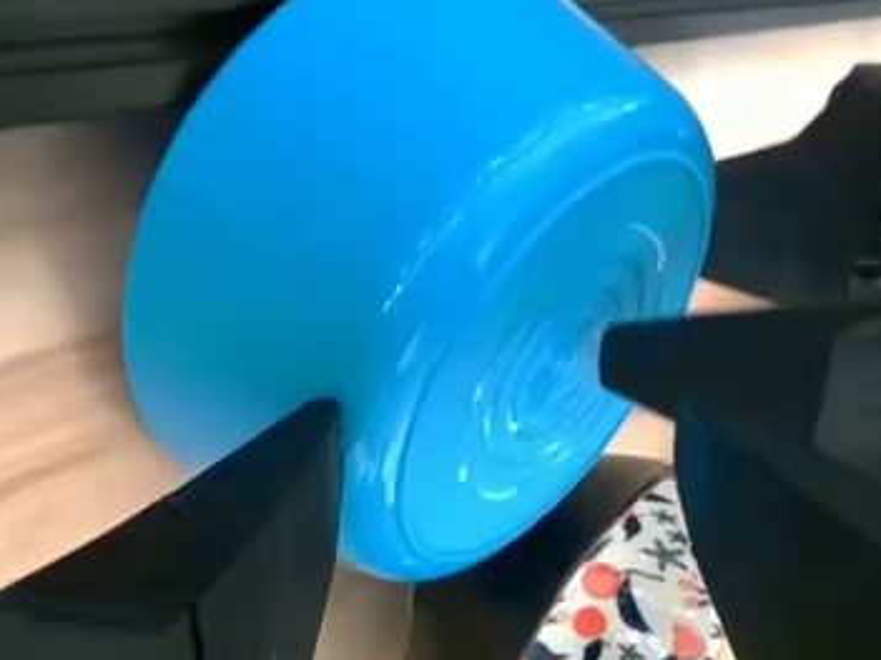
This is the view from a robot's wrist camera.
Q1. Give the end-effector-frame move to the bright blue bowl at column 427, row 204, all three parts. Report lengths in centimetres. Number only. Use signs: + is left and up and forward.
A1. (1.2, 3.2, 0.0)

